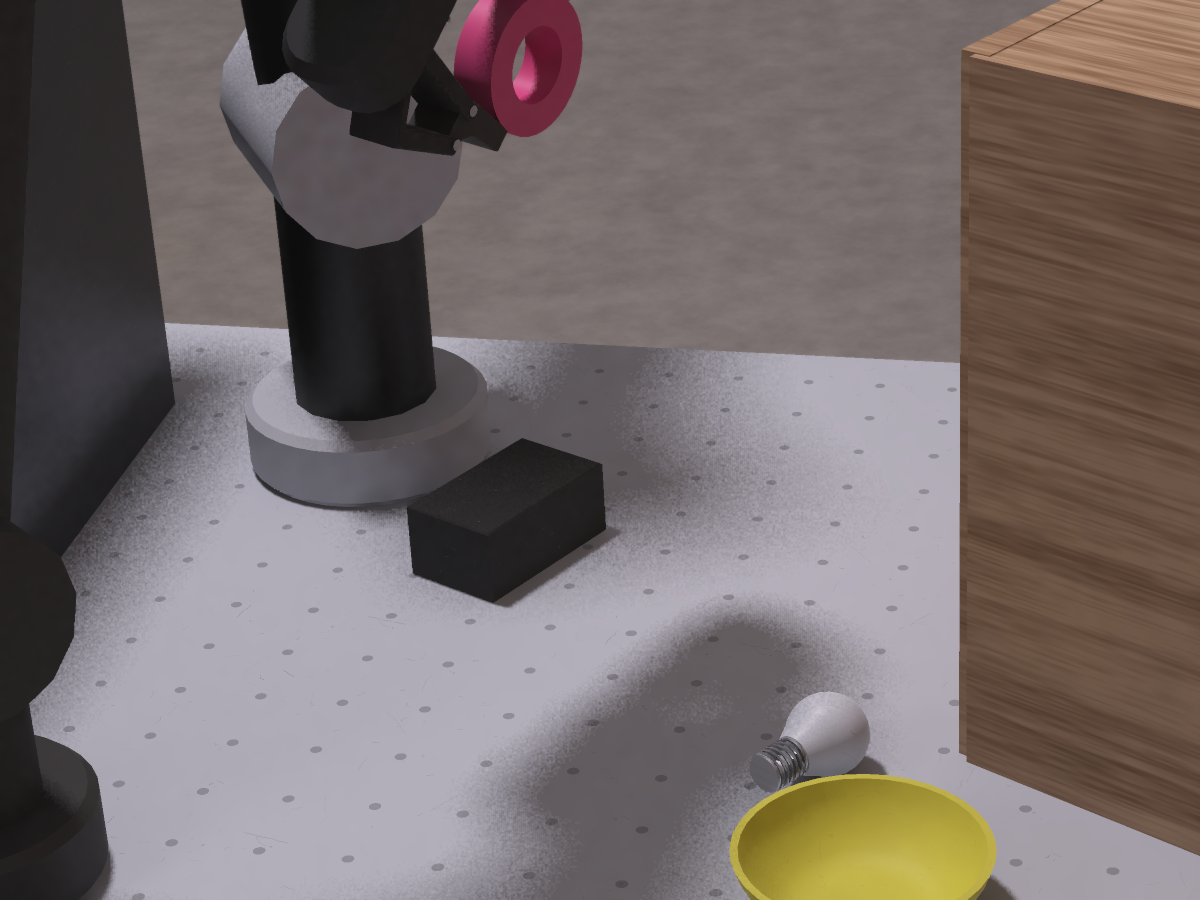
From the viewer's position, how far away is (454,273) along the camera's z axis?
11.485ft

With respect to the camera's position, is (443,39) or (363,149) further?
(443,39)

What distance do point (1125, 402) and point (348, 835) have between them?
34.6cm

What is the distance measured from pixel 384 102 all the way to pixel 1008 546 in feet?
0.945

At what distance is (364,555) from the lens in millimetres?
1357

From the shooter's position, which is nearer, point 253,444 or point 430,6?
point 430,6

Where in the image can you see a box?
(506, 519)

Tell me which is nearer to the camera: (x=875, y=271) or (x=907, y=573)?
(x=907, y=573)

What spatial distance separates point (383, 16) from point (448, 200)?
2631 millimetres

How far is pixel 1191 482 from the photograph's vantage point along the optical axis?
3.446 feet

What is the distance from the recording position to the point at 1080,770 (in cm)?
114.0

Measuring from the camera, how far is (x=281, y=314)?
3.422 m

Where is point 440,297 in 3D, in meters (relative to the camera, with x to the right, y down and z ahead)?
(-0.185, -0.177, 3.441)

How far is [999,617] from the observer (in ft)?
3.734

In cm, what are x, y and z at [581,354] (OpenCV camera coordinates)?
(-1.0, -5.0, 153.6)

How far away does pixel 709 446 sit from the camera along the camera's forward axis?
143.5 cm

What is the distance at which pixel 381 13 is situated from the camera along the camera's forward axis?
1.080 meters

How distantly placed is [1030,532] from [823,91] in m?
2.914
